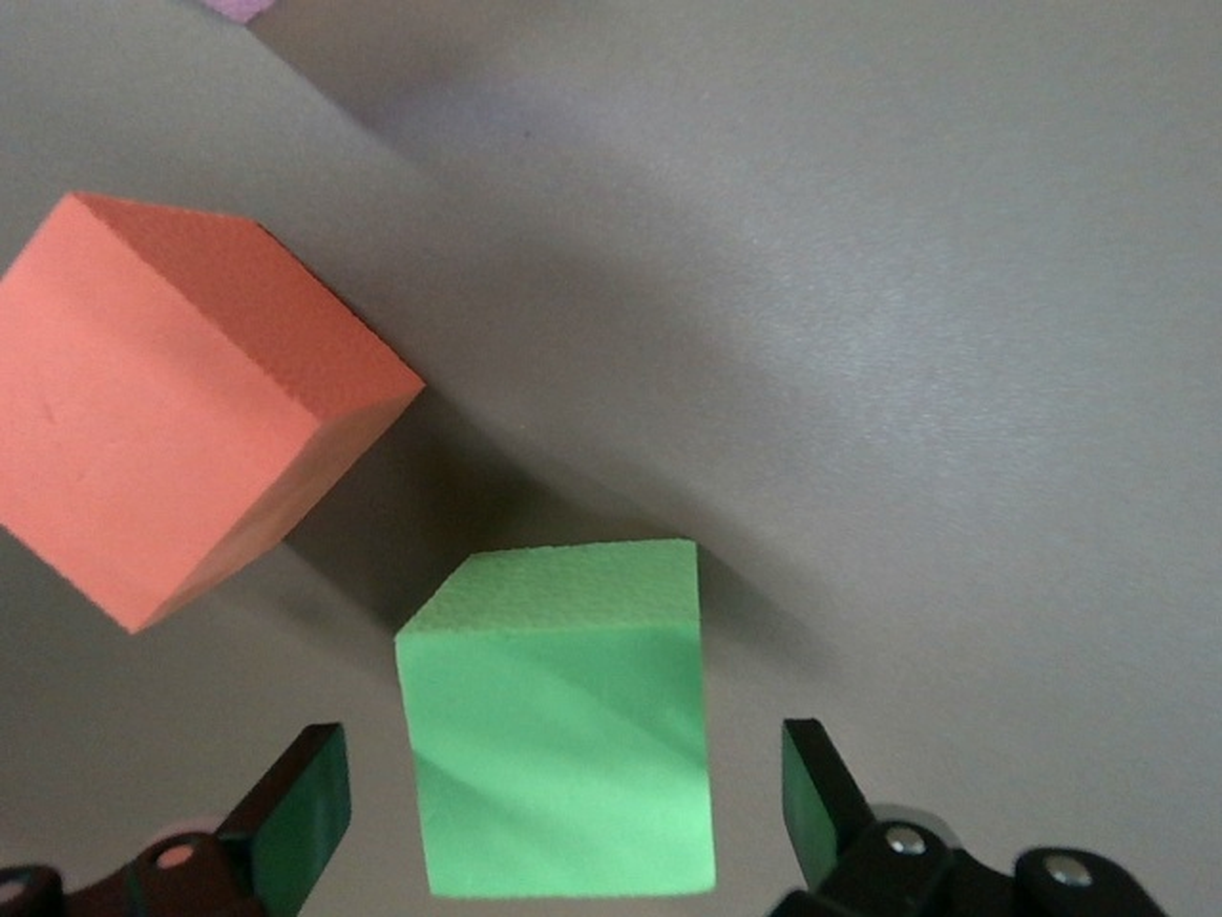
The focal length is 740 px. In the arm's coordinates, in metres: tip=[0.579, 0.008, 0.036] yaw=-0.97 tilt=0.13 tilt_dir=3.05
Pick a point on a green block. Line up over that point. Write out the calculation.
Green block: pixel (548, 667)
Where the gripper would land: (566, 730)
Gap right in the image ~ 0.000 m
Gap up in the image ~ 0.024 m
Image right, in the arm's axes = (cos(yaw), sin(yaw)) = (cos(-0.97), sin(-0.97)) = (0.565, -0.825)
Image up, in the arm's axes = (-sin(yaw), cos(yaw)) = (0.825, 0.565)
Move = gap right * image right + gap up * image up = 0.000 * (0.565, -0.825) + 0.024 * (0.825, 0.565) = (0.020, 0.014) m
New position = tip + move = (0.579, 0.008) + (0.020, 0.014) = (0.599, 0.022) m
Length of the move = sqrt(0.020**2 + 0.014**2) = 0.024 m
Lined up before moving (within 0.02 m)? 0.024 >= 0.02, so no
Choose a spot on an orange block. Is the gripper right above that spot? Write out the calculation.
Orange block: pixel (193, 386)
Where the gripper would land: (566, 730)
Gap right in the image ~ -0.063 m
Gap up in the image ~ 0.080 m
Image right, in the arm's axes = (cos(yaw), sin(yaw)) = (cos(-0.97), sin(-0.97)) = (0.565, -0.825)
Image up, in the arm's axes = (-sin(yaw), cos(yaw)) = (0.825, 0.565)
Move = gap right * image right + gap up * image up = -0.063 * (0.565, -0.825) + 0.080 * (0.825, 0.565) = (0.030, 0.097) m
New position = tip + move = (0.579, 0.008) + (0.030, 0.097) = (0.609, 0.105) m
Length of the move = sqrt(0.030**2 + 0.097**2) = 0.102 m
Lined up (within 0.02 m)? 0.102 >= 0.02, so no
